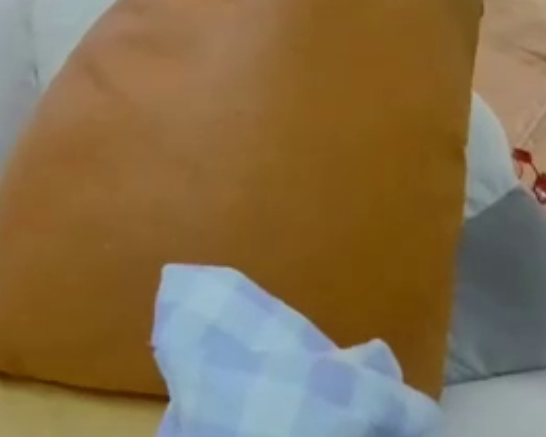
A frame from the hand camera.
Give me the range from the camera to the spot at pixel (x=496, y=74). Say it as you would aloud.
Answer:
seventy-three centimetres
What's the distance from my viewpoint to the spot at pixel (x=515, y=375)? Say it as you would aloud.
Answer:
twenty-six centimetres
Find the distance between the spot at pixel (x=469, y=289) and the camera. Say it as you would aloud.
Answer:
thirty-two centimetres
The spot at pixel (x=488, y=218) — depth? Say it as you would aloud.
Answer:
thirty-seven centimetres
what is distance between the spot at pixel (x=498, y=203) and the spot at pixel (x=469, y=289)
Say it as you would aloud.
Answer:
fifteen centimetres
